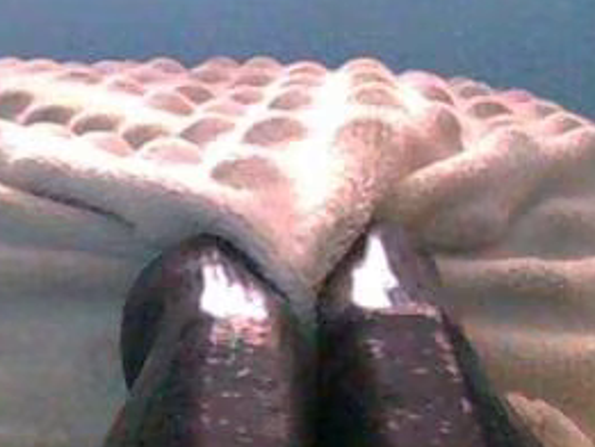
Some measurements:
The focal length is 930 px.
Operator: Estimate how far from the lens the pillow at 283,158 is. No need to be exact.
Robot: The camera is 11cm from the pillow at 283,158.
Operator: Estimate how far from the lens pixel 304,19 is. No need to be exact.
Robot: The camera is 31cm from pixel 304,19.
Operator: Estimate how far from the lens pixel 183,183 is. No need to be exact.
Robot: The camera is 10cm from pixel 183,183.
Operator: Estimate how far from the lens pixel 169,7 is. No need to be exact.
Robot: The camera is 32cm from pixel 169,7.
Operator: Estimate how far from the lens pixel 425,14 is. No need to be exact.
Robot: The camera is 30cm from pixel 425,14.
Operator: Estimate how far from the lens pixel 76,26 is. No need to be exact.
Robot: The camera is 34cm from pixel 76,26.
